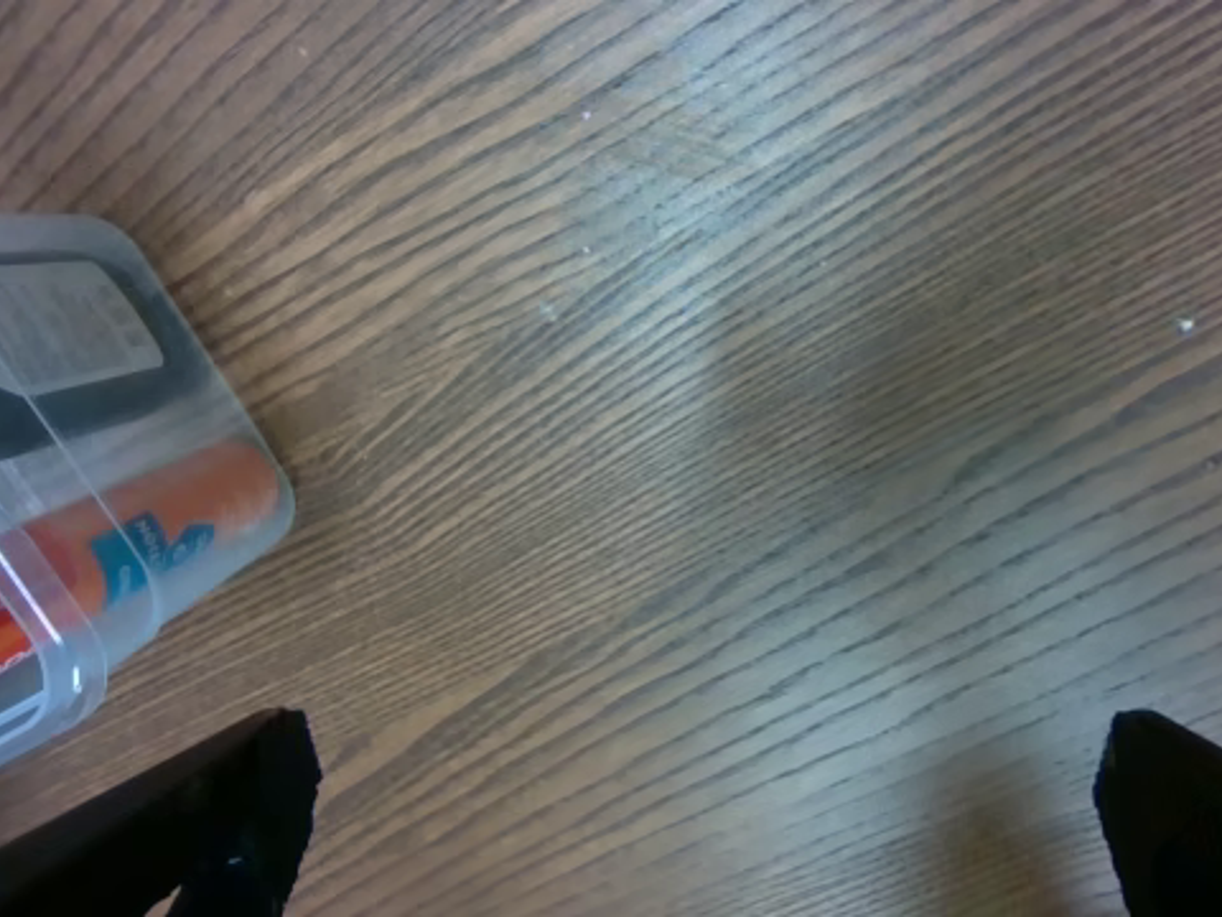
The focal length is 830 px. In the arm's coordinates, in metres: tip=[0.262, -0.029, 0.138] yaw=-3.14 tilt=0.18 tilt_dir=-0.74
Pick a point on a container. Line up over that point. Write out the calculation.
Container: at (87, 487)
Where the gripper would land: (765, 420)
Offset right in the image: about -0.155 m
Offset up in the image: about -0.005 m
Image right, in the arm's axes = (cos(yaw), sin(yaw)) = (cos(-3.14), sin(-3.14)) = (-1.000, -0.002)
Image up, in the arm's axes = (-sin(yaw), cos(yaw)) = (0.002, -1.000)
Move = offset right * image right + offset up * image up = -0.155 * (-1.000, -0.002) + (-0.005) * (0.002, -1.000) = (0.155, 0.005) m
Target = tip + move = (0.262, -0.029) + (0.155, 0.005) = (0.417, -0.024) m
Length of the move = sqrt(0.155^2 + 0.005^2) = 0.155 m
Lined up before the move (within 0.02 m)? 0.155 >= 0.02, so no
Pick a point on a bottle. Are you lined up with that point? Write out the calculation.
Bottle: at (21, 329)
Where the gripper would land: (765, 420)
Offset right in the image: about -0.179 m
Offset up in the image: about 0.030 m
Image right, in the arm's axes = (cos(yaw), sin(yaw)) = (cos(-3.14), sin(-3.14)) = (-1.000, -0.002)
Image up, in the arm's axes = (-sin(yaw), cos(yaw)) = (0.002, -1.000)
Move = offset right * image right + offset up * image up = -0.179 * (-1.000, -0.002) + 0.030 * (0.002, -1.000) = (0.179, -0.030) m
Target = tip + move = (0.262, -0.029) + (0.179, -0.030) = (0.441, -0.059) m
Length of the move = sqrt(0.179^2 + (-0.030)^2) = 0.181 m
Lined up (within 0.02 m)? 0.181 >= 0.02, so no
